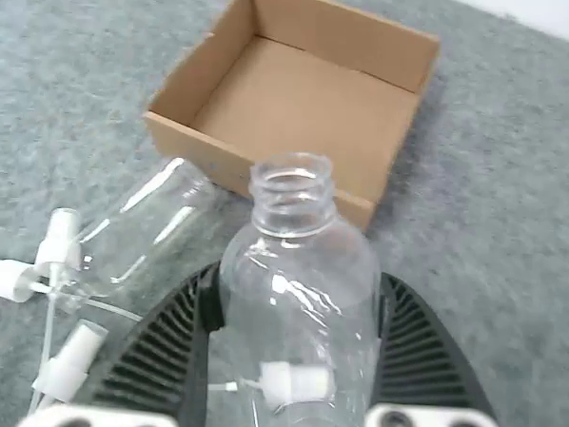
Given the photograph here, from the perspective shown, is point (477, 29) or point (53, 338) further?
point (477, 29)

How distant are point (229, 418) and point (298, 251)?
154mm

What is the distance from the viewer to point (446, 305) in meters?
0.279

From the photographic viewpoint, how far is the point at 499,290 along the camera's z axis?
28.5cm

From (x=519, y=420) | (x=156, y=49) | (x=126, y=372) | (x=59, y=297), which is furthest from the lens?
(x=156, y=49)

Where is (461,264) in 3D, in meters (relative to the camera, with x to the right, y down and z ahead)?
(0.122, 0.036, 0.294)

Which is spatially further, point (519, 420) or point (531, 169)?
point (531, 169)

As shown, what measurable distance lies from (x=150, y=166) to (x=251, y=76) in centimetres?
12.2

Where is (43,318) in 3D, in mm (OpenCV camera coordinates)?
(-149, 65, 271)

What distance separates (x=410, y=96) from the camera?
0.370 metres

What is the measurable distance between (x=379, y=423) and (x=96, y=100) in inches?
14.34

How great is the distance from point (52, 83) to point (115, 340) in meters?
0.240

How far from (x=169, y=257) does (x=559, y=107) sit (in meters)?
0.355

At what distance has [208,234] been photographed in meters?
0.302

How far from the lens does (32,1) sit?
43.3 cm

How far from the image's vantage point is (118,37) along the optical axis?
0.407 m

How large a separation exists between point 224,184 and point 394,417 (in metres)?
0.252

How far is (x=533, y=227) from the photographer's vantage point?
311 millimetres

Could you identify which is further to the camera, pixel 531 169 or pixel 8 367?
pixel 531 169

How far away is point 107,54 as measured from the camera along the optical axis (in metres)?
0.394

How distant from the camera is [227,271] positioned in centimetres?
12.7

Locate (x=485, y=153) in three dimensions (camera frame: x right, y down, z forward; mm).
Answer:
(165, -49, 348)

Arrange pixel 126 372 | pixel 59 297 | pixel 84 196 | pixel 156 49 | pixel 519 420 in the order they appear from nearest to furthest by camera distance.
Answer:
1. pixel 126 372
2. pixel 519 420
3. pixel 59 297
4. pixel 84 196
5. pixel 156 49
